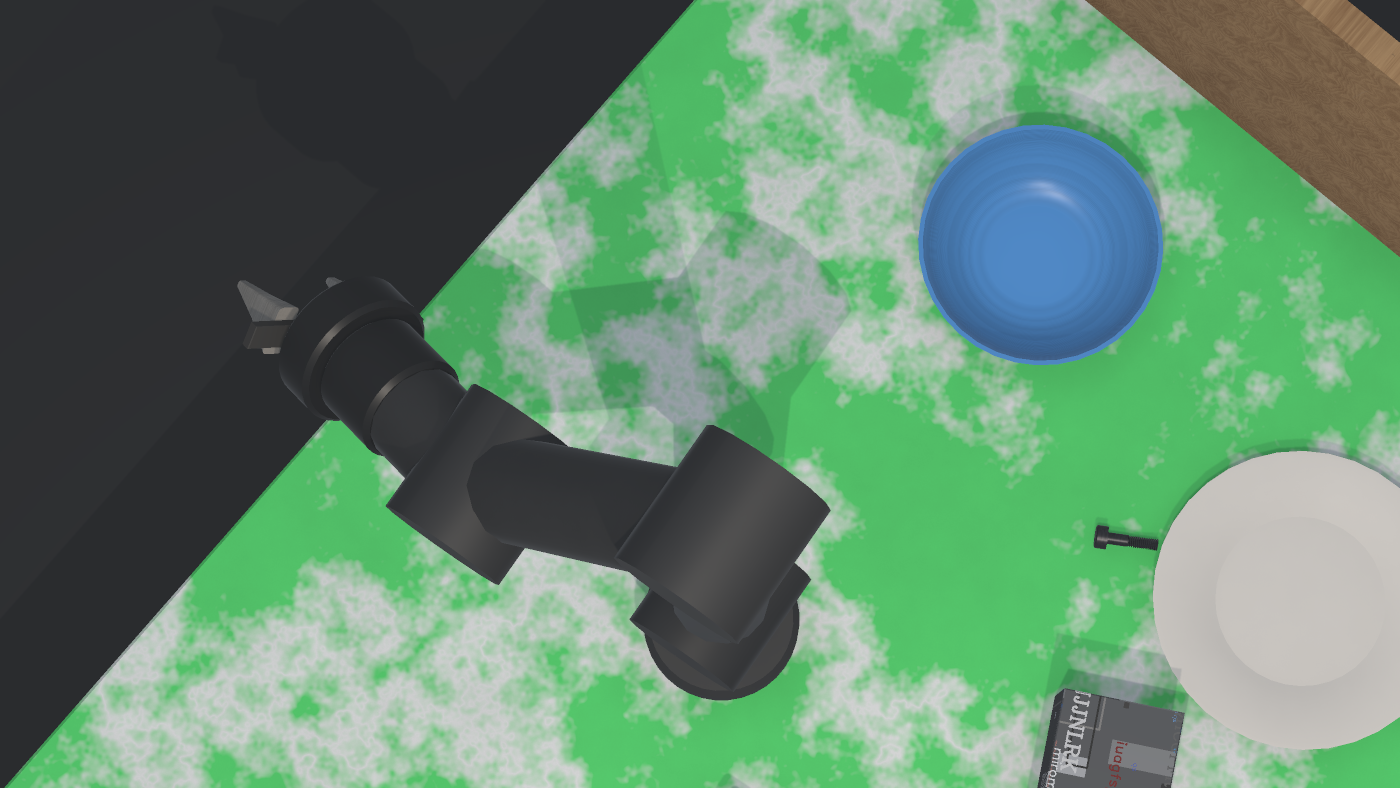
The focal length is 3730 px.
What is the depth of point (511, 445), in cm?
202.7
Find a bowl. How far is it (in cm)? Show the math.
Position in the image: (1040, 244)
Edge pixels: (918, 245), (1162, 245)
Span in the image = 1162 − 918 = 244 px
Real span ≈ 15.9 cm
Distance from the camera = focal length × real span / span in the image = 3730 × 15.9 / 244 = 243.1 cm
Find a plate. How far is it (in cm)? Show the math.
Position in the image: (1287, 599)
Edge pixels: (1276, 453), (1276, 746)
Span in the image = 746 − 453 = 293 px
Real span ≈ 19.0 cm
Distance from the camera = focal length × real span / span in the image = 3730 × 19.0 / 293 = 241.9 cm
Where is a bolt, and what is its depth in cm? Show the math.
Position in the image: (1121, 539)
Edge pixels: (1094, 536), (1151, 538)
Span in the image = √((1151 − 1094)² + (538 − 536)²) = 57 px
Real span ≈ 3.8 cm
Distance from the camera = focal length × real span / span in the image = 3730 × 3.8 / 57 = 248.7 cm
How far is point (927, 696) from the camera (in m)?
2.418
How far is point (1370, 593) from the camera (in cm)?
242.1
